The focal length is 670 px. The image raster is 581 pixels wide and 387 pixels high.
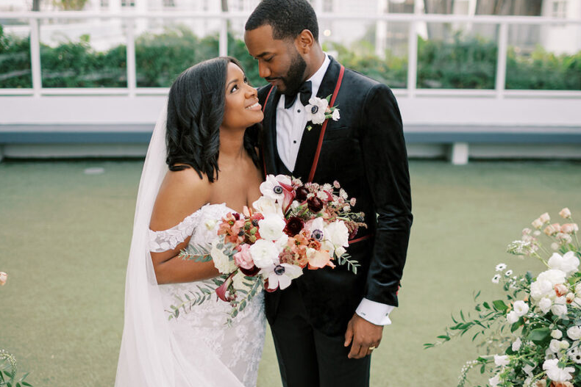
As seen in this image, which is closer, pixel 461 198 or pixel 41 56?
pixel 461 198

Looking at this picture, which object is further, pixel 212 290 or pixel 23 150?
pixel 23 150

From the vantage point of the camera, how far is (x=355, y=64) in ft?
29.1

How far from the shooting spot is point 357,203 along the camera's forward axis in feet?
6.98

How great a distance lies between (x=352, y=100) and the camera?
2013mm

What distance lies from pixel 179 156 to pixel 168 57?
6.79 m

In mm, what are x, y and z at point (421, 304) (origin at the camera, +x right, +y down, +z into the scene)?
(840, 710, 4261)

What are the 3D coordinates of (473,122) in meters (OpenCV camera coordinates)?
(2.43, -0.95, 8.87)

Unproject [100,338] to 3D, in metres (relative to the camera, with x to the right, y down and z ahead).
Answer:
(-1.06, 0.81, 3.73)

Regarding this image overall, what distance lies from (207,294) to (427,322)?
7.06ft

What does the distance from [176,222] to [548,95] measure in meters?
7.99

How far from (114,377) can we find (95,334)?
0.55 metres

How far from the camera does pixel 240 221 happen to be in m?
1.91

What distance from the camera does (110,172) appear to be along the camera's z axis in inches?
305

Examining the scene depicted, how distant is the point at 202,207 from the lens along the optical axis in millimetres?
2182

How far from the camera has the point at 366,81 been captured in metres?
2.04

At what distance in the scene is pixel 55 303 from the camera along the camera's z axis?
4172 mm

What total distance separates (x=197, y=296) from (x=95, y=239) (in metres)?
3.38

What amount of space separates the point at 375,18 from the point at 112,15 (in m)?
3.38

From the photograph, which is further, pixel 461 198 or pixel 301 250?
pixel 461 198

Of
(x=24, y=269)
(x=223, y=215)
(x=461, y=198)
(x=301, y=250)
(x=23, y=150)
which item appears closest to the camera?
(x=301, y=250)

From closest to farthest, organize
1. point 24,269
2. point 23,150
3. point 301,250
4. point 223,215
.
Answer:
1. point 301,250
2. point 223,215
3. point 24,269
4. point 23,150

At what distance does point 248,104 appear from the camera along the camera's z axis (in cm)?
216
